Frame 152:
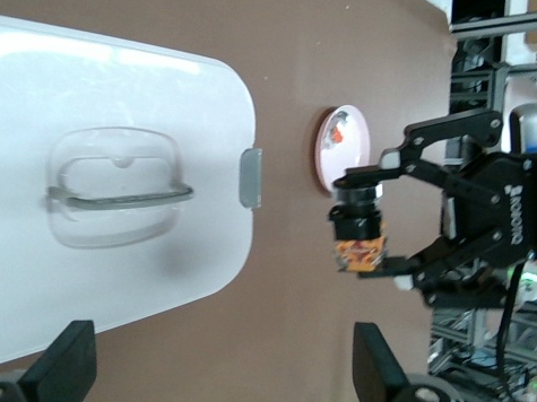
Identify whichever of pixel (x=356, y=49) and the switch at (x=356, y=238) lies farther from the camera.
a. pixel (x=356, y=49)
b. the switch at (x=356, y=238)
a.
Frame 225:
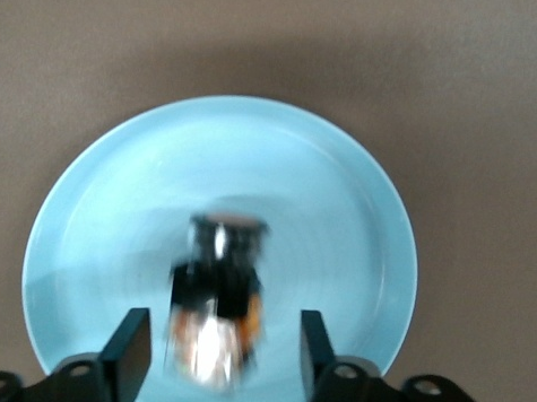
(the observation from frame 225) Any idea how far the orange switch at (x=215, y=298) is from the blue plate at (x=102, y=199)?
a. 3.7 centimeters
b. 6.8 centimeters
b.
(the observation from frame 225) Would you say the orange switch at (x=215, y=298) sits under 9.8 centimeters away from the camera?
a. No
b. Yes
a.
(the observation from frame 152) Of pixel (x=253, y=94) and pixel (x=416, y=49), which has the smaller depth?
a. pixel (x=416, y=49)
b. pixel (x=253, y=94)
b.
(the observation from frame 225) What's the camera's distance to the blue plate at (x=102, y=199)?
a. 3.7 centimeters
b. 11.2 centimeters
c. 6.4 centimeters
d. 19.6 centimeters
d.
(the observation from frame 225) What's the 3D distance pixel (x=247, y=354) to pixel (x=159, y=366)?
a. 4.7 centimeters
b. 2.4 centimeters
a.
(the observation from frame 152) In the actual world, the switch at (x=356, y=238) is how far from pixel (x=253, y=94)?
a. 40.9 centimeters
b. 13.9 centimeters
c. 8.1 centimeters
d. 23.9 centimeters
a.
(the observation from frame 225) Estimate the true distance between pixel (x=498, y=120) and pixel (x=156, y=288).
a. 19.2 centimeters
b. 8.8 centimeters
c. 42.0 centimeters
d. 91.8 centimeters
a.
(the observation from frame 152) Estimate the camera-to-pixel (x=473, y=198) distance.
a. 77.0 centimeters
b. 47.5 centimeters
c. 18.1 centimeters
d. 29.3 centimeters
d.
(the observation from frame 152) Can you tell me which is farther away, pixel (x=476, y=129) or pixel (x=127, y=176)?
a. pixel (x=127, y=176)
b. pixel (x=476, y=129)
a.
